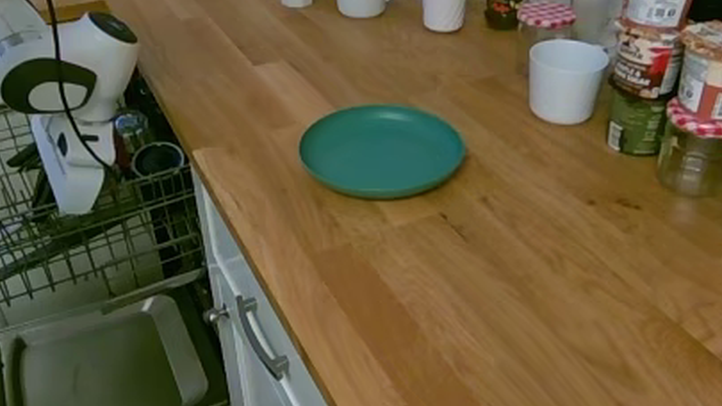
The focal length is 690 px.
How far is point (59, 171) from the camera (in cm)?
95.2
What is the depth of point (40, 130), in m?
1.02
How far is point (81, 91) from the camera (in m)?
0.86
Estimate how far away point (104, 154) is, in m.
0.93
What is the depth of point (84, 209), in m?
0.95
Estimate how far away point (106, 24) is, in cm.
88.4
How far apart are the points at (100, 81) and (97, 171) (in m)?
0.13
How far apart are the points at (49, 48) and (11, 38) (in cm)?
4.5
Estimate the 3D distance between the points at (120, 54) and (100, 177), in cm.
17.3
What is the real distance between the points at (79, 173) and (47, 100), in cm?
12.1
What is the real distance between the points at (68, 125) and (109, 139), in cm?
5.6
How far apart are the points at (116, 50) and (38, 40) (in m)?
0.09
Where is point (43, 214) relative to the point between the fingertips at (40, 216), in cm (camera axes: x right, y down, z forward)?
1.2, -0.4, -1.4
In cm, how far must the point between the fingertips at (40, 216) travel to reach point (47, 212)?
2.3
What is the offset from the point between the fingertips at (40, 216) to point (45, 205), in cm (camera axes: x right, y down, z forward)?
2.2, -1.8, -2.8
